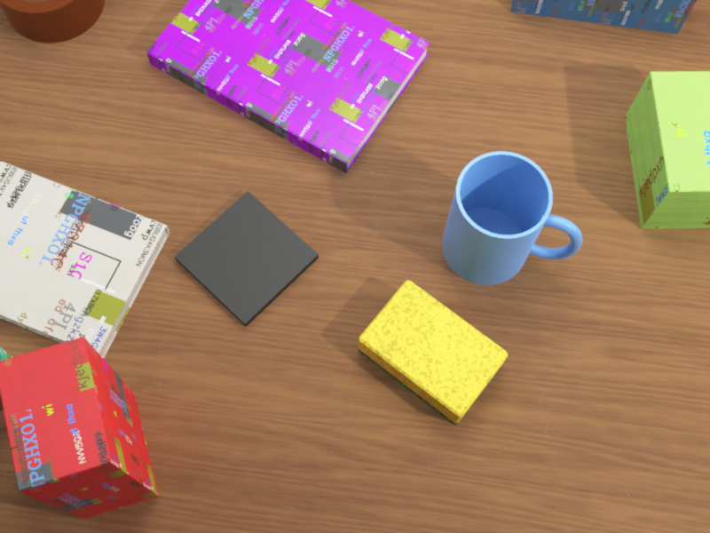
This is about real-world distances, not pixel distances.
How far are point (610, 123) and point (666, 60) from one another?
0.096 metres

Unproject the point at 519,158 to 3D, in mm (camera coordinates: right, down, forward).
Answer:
(135, -89, 741)

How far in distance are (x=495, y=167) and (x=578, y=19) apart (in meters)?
0.252

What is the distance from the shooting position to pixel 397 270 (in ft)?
2.680

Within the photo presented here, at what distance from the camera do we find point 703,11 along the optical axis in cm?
92.7

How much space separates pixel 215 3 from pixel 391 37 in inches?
7.04

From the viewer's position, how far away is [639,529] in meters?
0.737

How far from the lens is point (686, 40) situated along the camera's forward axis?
914 mm

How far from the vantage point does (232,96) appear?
85.6cm

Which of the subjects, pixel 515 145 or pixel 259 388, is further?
pixel 515 145

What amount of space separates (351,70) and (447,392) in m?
0.329

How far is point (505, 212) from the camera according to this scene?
2.732ft

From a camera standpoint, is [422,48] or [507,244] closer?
[507,244]

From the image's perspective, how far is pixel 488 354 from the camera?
0.753 meters

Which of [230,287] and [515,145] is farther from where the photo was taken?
[515,145]

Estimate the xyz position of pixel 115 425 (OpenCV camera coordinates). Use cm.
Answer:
(-17.0, 11.2, 64.0)

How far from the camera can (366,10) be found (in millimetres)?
895
